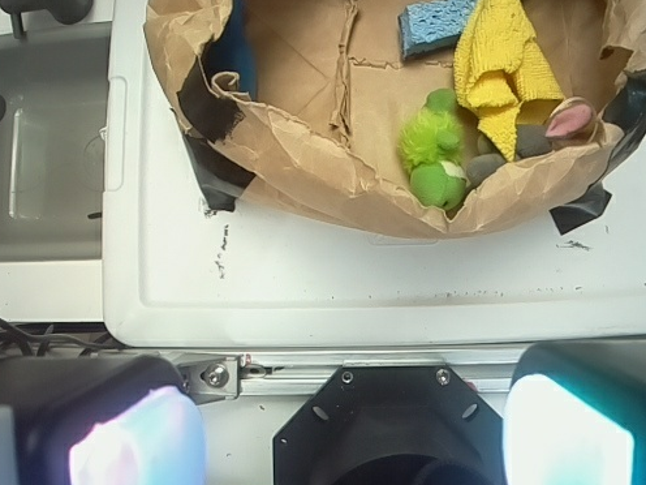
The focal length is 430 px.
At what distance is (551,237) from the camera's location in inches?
10.98

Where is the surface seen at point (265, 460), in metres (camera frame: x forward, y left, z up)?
(0.287, 0.039, -0.146)

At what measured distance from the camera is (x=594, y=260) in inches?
10.88

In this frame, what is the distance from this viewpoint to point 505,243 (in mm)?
280

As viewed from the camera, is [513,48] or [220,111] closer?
[220,111]

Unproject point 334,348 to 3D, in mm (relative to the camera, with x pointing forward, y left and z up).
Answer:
(285, -7, -70)

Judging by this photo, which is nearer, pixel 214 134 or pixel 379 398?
pixel 214 134

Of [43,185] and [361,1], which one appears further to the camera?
[43,185]

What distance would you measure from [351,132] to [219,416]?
20.9cm

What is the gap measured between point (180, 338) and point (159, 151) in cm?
12.9

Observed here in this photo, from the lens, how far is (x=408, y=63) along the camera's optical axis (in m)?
0.29

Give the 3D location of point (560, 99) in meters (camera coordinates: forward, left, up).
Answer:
(0.246, -0.142, 0.085)

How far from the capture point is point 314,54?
0.29m

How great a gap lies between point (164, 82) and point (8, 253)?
0.23 metres

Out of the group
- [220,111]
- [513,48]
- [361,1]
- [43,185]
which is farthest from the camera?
[43,185]

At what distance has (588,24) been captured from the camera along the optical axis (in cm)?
27.6

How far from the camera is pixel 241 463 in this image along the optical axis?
28.8 cm

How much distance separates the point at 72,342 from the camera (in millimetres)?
312

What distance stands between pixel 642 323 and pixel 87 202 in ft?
1.45

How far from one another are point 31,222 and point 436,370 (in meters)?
0.36

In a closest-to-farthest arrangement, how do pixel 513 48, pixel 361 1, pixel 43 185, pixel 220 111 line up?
pixel 220 111 < pixel 513 48 < pixel 361 1 < pixel 43 185

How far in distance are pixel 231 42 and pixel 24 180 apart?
24.9 centimetres

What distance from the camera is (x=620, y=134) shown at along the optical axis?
16.2cm
